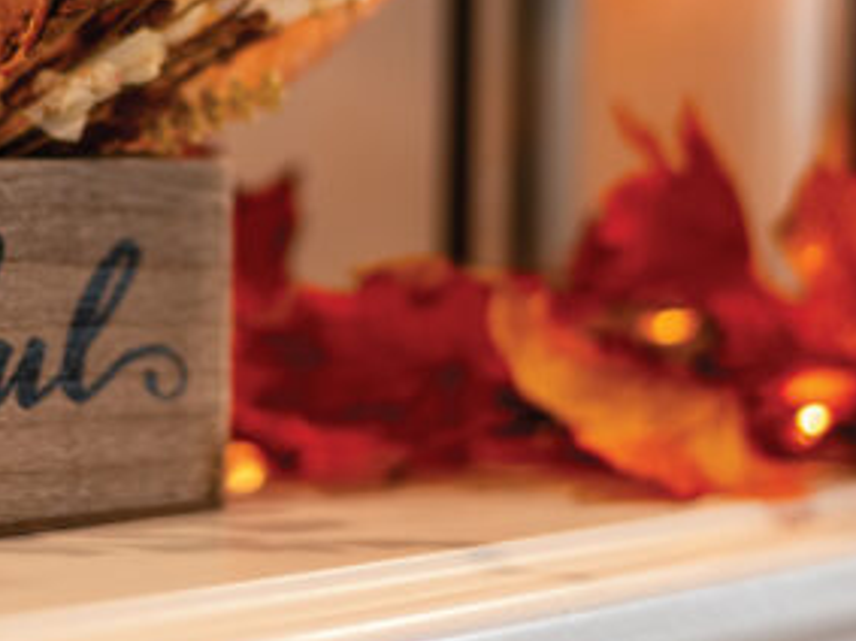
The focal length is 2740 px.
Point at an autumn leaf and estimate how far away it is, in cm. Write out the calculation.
Location: (630, 406)
Endpoints: (491, 322), (787, 494)
Apparent span = √((787 − 491)² + (494 − 322)²) = 342 px
Actual span ≈ 8.7 cm
Distance = focal length × actual span / apparent span = 2740 × 8.7 / 342 = 69.7 cm
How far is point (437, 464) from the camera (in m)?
0.735
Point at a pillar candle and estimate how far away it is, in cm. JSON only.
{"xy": [706, 28], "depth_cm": 96.8}
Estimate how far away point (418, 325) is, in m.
0.736
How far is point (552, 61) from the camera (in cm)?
95.5
